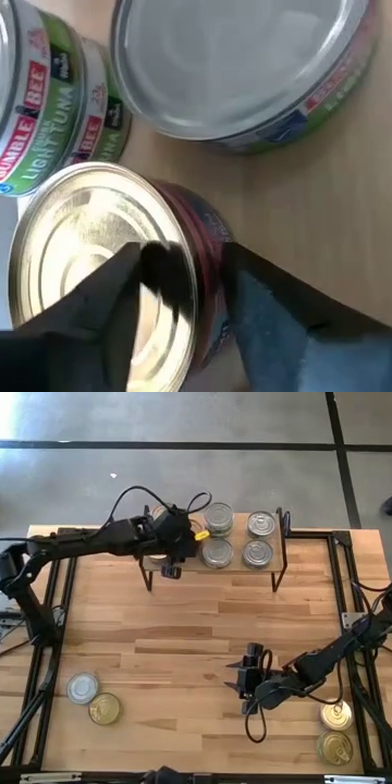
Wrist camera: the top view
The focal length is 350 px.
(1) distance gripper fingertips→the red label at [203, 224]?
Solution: 12 millimeters
